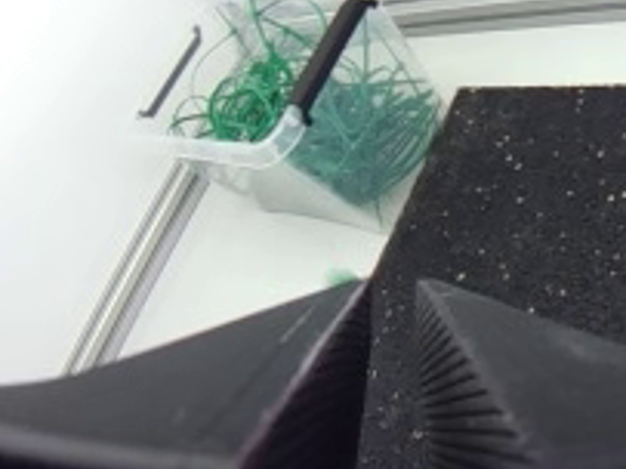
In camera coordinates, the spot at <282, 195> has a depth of 66 centimetres.
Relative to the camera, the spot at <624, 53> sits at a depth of 54 centimetres.
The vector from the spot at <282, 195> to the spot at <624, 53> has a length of 34 centimetres.
